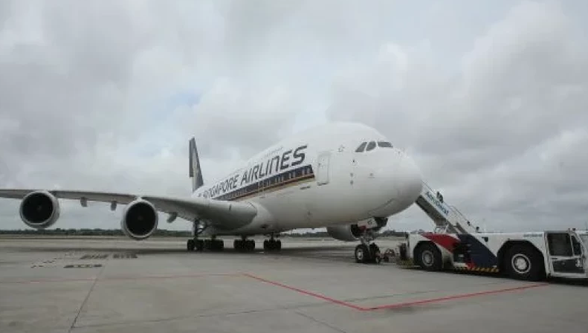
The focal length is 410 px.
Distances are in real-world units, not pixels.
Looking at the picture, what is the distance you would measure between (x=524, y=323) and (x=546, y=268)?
508cm

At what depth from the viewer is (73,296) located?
6.36 metres

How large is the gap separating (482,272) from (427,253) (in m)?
1.44

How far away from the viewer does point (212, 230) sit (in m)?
21.7

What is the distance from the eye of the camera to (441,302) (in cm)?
628

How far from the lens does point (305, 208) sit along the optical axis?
48.8ft

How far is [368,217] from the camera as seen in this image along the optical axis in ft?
41.7

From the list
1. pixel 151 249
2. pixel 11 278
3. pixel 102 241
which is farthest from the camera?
pixel 102 241

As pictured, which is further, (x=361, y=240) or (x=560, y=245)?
(x=361, y=240)

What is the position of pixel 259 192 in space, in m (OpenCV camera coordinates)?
(-1.48, 1.15, 17.79)

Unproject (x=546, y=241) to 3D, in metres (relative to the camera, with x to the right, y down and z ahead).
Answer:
(5.51, 1.64, 9.29)

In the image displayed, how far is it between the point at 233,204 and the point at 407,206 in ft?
26.3

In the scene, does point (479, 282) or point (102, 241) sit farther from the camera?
point (102, 241)

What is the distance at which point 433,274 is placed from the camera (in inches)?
404

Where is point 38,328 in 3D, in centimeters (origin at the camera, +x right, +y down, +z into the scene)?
(-276, 174, 439)

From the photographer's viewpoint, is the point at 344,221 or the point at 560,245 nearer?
the point at 560,245

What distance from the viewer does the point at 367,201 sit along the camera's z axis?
12.2m

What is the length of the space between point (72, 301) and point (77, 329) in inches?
71.6

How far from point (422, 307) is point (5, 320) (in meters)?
5.25

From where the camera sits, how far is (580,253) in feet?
29.5

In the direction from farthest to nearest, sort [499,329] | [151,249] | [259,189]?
[151,249] → [259,189] → [499,329]

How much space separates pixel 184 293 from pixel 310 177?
8.13m

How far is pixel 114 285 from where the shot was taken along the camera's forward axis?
7.57 meters
